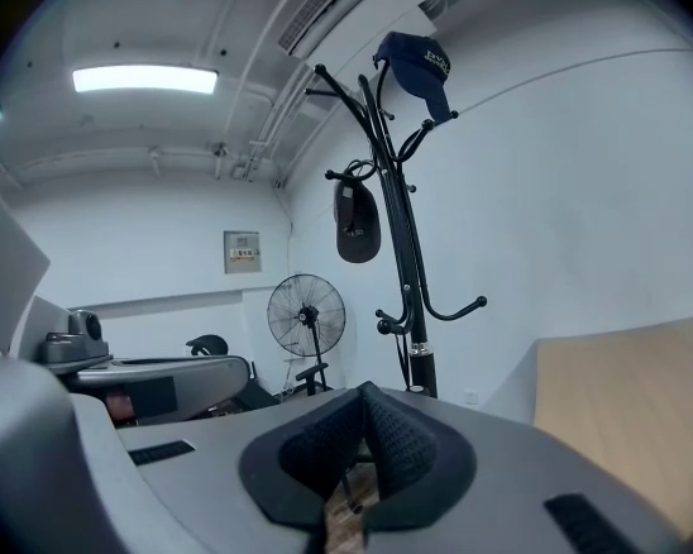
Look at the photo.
**What's the depth to the spot at <271, 182>?
1. 31.4 ft 2. 8.9 ft 3. 59.1 ft 4. 16.7 ft**
2

**Is the spot at <319, 172> less than 8.8 ft out from the lens?
1. No 2. Yes**
2

**Need depth of the spot at <237, 181> from the camera.
1. 2.7 ft 2. 4.6 ft 3. 13.3 ft 4. 7.9 ft**
4

**Need to know if the spot at <367, 325> is further from the camera than the spot at <473, 161>.
1. No 2. Yes**
2

**Is distance camera to the spot at <290, 385> smaller than 3 ft?
1. Yes 2. No**
2

**At what distance from the camera does the spot at <361, 314> appear?
1. 11.4 ft 2. 5.5 ft 3. 23.9 ft 4. 2.6 ft**
2

**In the actual world, the spot at <361, 314> is how far from the spot at <290, 385>?
1. 5.0 ft 2. 8.2 ft**
1

